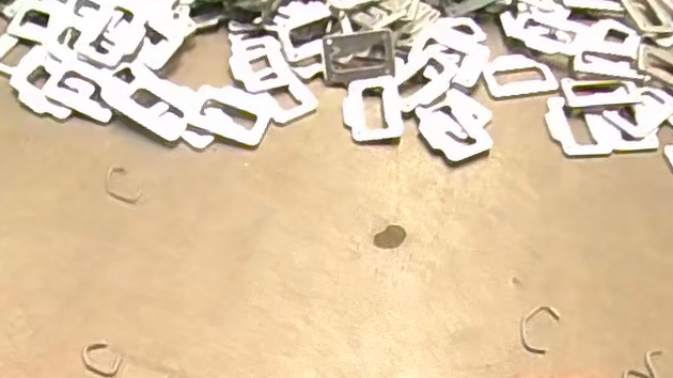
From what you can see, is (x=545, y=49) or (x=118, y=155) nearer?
(x=118, y=155)

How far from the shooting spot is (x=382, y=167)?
0.47 meters

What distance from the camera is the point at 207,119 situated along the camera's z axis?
1.602ft

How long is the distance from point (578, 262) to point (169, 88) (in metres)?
0.29

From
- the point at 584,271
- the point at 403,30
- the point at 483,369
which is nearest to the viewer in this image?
the point at 483,369

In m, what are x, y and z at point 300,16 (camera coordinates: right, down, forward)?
(-0.026, -0.127, 0.530)

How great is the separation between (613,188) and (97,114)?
347 millimetres

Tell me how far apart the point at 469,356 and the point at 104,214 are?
23.8 cm

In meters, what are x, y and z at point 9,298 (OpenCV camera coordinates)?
(-0.186, 0.062, 0.408)

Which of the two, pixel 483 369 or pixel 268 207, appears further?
pixel 268 207

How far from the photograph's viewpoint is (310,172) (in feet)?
1.55

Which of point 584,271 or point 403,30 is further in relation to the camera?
point 403,30

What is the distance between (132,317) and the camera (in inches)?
15.99

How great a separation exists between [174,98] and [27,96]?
10.1 cm

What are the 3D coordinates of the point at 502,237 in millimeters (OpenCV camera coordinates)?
(102, 30, 443)

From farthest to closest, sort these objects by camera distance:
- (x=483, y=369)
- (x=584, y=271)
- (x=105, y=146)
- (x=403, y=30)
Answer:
1. (x=403, y=30)
2. (x=105, y=146)
3. (x=584, y=271)
4. (x=483, y=369)

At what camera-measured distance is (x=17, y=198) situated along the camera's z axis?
0.45m

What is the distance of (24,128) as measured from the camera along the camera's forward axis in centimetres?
48.3

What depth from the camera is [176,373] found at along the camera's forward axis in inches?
15.31

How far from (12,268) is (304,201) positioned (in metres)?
0.18

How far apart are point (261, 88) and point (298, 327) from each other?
18.3cm

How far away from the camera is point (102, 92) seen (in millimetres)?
493

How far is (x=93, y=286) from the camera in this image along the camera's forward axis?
1.372ft
